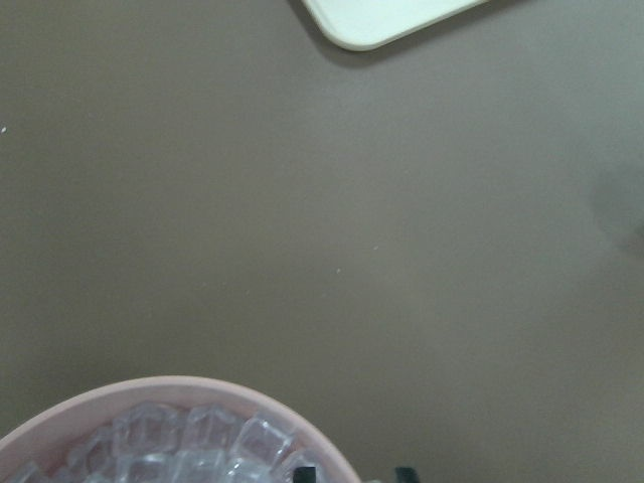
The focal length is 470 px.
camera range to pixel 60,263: 295 millimetres.
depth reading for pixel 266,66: 349 millimetres.
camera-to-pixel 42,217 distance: 301 millimetres.
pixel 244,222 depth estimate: 315 millimetres.
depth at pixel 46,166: 311 millimetres.
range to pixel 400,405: 293 millimetres.
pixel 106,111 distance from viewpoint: 326 millimetres.
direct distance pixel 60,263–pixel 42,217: 33 millimetres.
